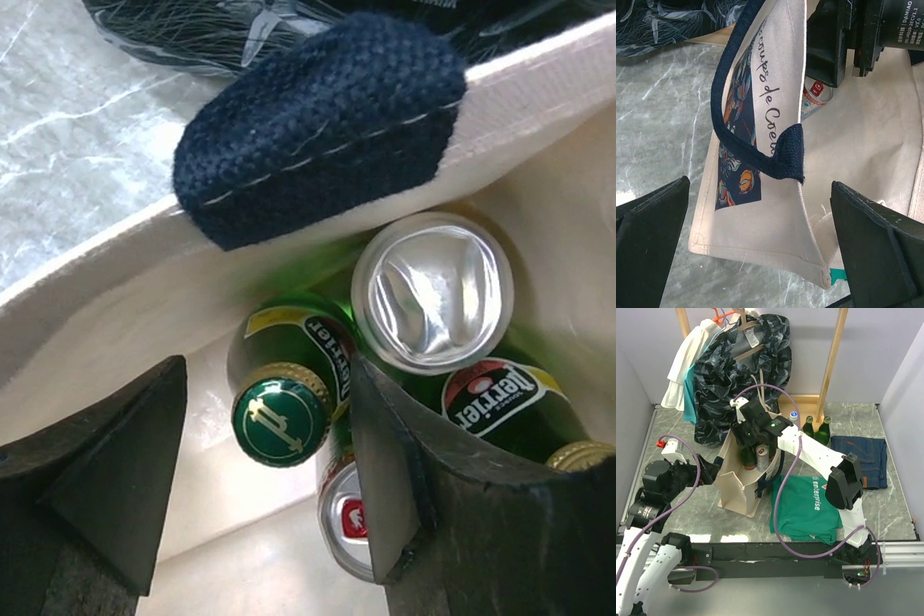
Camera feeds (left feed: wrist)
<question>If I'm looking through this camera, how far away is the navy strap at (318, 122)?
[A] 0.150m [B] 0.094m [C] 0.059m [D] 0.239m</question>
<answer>C</answer>
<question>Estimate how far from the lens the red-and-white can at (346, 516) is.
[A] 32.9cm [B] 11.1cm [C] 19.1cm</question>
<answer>C</answer>
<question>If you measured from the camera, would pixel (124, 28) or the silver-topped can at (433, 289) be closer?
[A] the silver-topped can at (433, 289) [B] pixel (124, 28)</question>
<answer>A</answer>
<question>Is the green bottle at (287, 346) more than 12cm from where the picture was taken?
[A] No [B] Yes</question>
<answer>B</answer>
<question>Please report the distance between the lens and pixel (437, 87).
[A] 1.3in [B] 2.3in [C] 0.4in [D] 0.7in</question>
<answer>B</answer>
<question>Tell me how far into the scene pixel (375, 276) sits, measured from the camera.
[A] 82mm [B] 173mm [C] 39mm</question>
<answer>B</answer>
